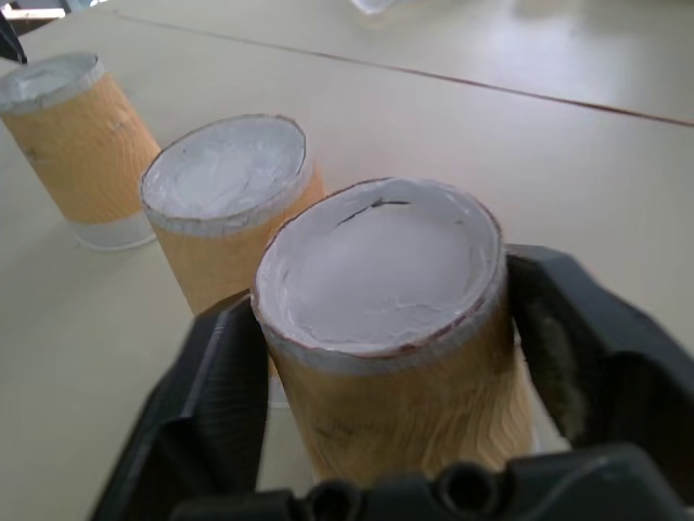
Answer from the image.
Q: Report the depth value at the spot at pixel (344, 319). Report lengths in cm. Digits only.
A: 8
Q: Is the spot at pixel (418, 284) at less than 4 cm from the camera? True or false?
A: false
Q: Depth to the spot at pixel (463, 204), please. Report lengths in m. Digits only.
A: 0.09
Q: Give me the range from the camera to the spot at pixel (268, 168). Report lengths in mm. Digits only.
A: 122
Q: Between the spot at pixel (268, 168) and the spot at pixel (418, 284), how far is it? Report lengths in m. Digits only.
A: 0.06
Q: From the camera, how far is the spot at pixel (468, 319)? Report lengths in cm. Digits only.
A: 7
